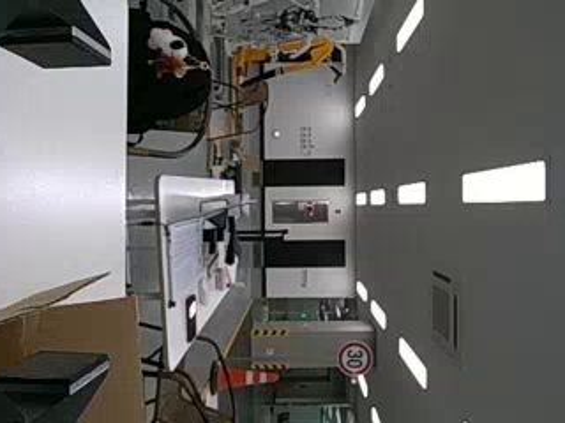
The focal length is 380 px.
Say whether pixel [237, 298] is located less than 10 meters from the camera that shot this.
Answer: Yes.
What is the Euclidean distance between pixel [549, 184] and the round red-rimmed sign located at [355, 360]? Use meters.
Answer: Roughly 3.29 meters.
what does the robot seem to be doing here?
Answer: it's not clear, but the gripper is by an open cardboard box and doesn't seem to be holding anything.
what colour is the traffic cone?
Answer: orange with white bands
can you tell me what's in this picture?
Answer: it's a sideways view of a large indoor workspace with white tables, chairs, a cardboard box near the gripper, a round 30 sign and rows of ceiling lights.
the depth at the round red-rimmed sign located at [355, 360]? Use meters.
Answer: Roughly 4.83 meters.
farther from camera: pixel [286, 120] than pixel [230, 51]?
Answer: Yes.
